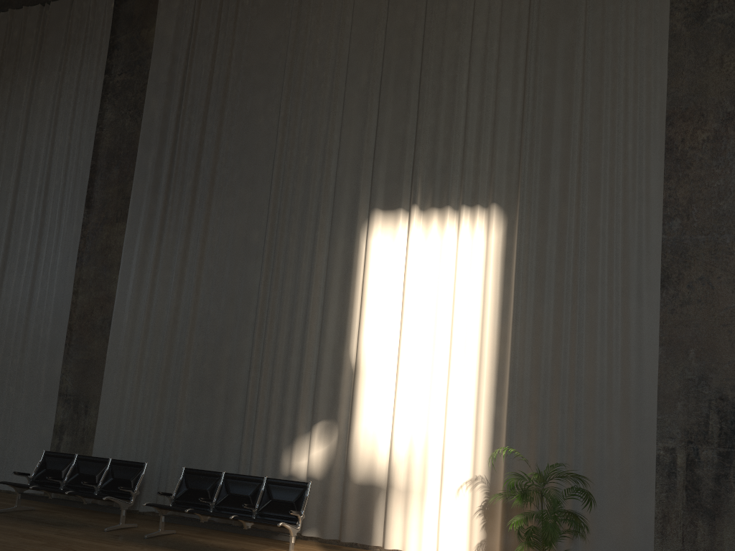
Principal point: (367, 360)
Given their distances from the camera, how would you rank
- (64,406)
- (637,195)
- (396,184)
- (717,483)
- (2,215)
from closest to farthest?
(717,483) → (637,195) → (396,184) → (64,406) → (2,215)

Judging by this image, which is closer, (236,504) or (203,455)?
(236,504)

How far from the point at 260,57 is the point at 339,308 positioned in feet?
13.8

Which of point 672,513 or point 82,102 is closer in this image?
point 672,513

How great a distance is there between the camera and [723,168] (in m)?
7.19

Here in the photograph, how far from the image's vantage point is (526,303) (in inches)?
298

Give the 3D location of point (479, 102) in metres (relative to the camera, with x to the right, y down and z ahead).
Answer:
(1.45, -3.34, 8.18)

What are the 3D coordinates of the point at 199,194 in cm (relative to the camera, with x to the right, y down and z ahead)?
(-255, -254, 959)

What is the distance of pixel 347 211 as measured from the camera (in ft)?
28.3

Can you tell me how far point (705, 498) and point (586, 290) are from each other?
2.62 meters

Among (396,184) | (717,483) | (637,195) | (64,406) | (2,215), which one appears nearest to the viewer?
(717,483)

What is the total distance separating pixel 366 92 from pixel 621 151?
353 centimetres

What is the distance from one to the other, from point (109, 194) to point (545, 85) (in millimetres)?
6994

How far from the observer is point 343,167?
8703 millimetres

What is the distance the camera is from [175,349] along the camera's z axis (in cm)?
936

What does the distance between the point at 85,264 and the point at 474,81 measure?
673 cm

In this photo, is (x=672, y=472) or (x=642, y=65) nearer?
(x=672, y=472)

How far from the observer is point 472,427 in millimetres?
7622

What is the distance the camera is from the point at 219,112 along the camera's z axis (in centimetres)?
959

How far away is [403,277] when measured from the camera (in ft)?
27.0

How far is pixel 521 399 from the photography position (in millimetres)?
7440

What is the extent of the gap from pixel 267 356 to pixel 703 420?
5409mm

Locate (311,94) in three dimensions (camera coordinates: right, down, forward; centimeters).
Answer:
(-81, -386, 912)
